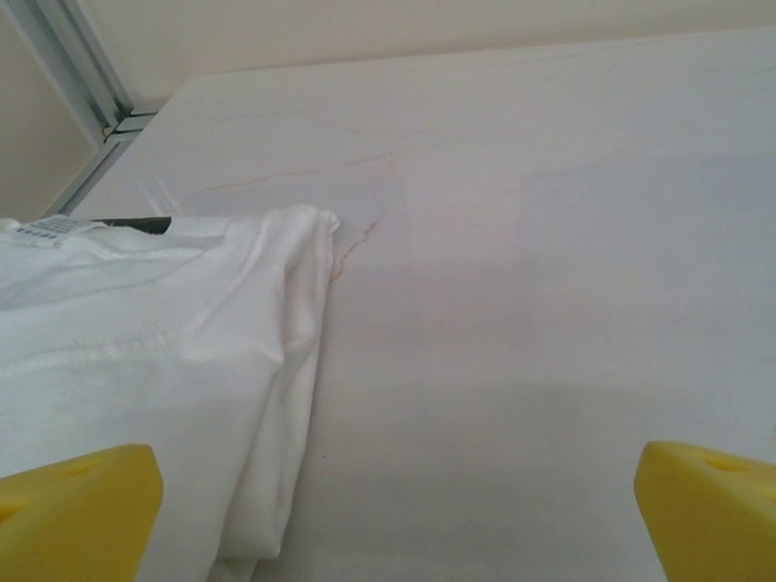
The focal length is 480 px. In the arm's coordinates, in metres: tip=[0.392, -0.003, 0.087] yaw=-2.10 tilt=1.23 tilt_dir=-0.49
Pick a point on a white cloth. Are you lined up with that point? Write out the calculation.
White cloth: pixel (173, 342)
Going straight down, the gripper lands at: (420, 570)
Gap right in the image ≈ -0.081 m
Gap up in the image ≈ 0.063 m
Image right, in the arm's axes = (cos(yaw), sin(yaw)) = (cos(-2.10), sin(-2.10)) = (-0.505, -0.863)
Image up, in the arm's axes = (-sin(yaw), cos(yaw)) = (0.863, -0.505)
Move = gap right · image right + gap up · image up = -0.081 · (-0.505, -0.863) + 0.063 · (0.863, -0.505) = (0.095, 0.038) m
Target = tip + move = (0.392, -0.003) + (0.095, 0.038) = (0.487, 0.035) m
Distance to move = √(0.095² + 0.038²) = 0.102 m
Lined up (within 0.02 m)? 0.102 ≥ 0.02, so no
